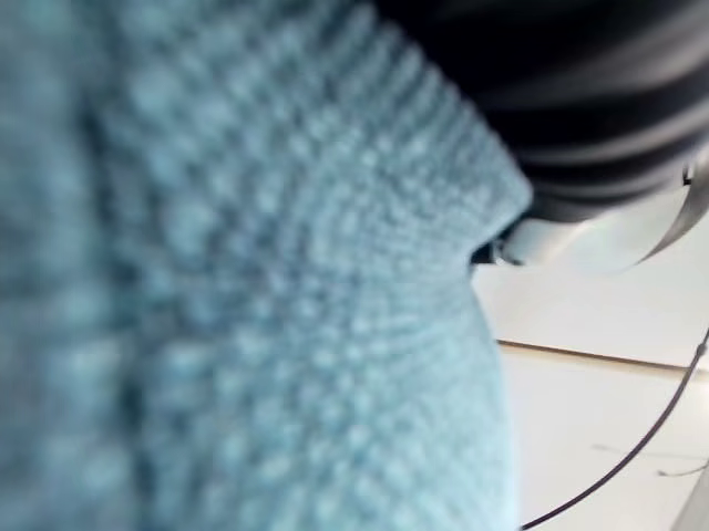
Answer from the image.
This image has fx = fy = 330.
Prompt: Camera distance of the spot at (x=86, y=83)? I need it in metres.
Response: Approximately 0.078 metres.

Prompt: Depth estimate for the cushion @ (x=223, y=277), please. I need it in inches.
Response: Approximately 1.8 inches.

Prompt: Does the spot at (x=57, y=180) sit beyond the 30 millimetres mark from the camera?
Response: Yes.

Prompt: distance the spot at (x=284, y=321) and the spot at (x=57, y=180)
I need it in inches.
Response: Approximately 2.8 inches.

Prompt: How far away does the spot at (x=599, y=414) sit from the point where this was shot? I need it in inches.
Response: Approximately 38.6 inches.

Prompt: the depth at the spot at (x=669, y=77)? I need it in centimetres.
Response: Approximately 7.2 centimetres.

